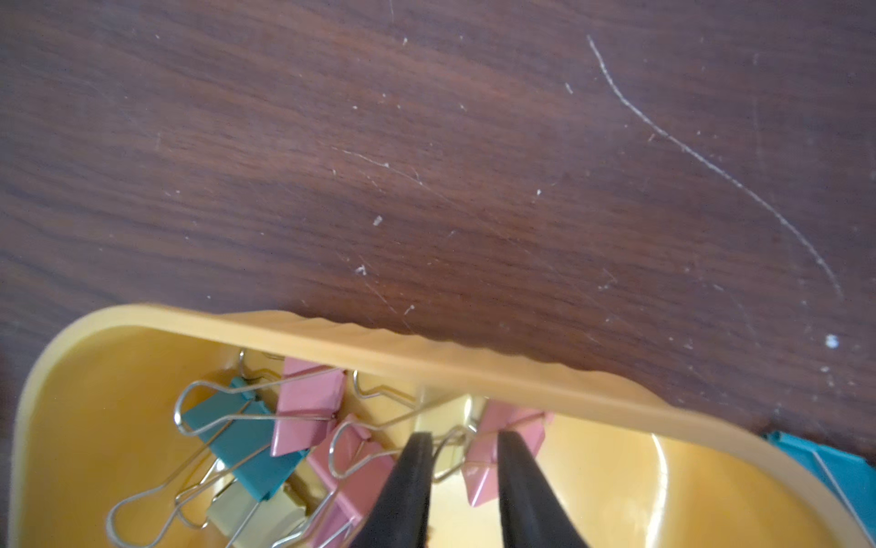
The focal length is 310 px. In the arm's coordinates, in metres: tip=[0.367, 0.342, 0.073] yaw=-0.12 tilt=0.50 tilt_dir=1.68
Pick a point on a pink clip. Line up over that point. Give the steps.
Pink clip: pixel (484, 460)
Where the gripper would land: (463, 395)
Offset right in the image ≈ 0.010 m
Offset up in the image ≈ -0.022 m
Image right, in the arm's axes = (cos(yaw), sin(yaw)) = (cos(-0.12), sin(-0.12)) = (0.993, -0.120)
Image up, in the arm's axes = (-sin(yaw), cos(yaw)) = (0.120, 0.993)
Move = offset right * image right + offset up * image up = 0.010 * (0.993, -0.120) + (-0.022) * (0.120, 0.993) = (0.007, -0.023) m
Target = tip + move = (0.367, 0.342) + (0.007, -0.023) = (0.374, 0.319) m
Distance to move = sqrt(0.007^2 + (-0.023)^2) = 0.024 m
Lined up before moving (within 0.02 m)? 0.024 >= 0.02, so no
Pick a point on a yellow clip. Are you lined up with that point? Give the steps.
Yellow clip: pixel (450, 417)
Where the gripper would land: (463, 395)
Offset right in the image ≈ -0.007 m
Offset up in the image ≈ -0.010 m
Image right, in the arm's axes = (cos(yaw), sin(yaw)) = (cos(-0.12), sin(-0.12)) = (0.993, -0.120)
Image up, in the arm's axes = (-sin(yaw), cos(yaw)) = (0.120, 0.993)
Move = offset right * image right + offset up * image up = -0.007 * (0.993, -0.120) + (-0.010) * (0.120, 0.993) = (-0.008, -0.009) m
Target = tip + move = (0.367, 0.342) + (-0.008, -0.009) = (0.359, 0.333) m
Distance to move = sqrt((-0.008)^2 + (-0.009)^2) = 0.012 m
Lined up (within 0.02 m)? 0.012 < 0.02, so yes
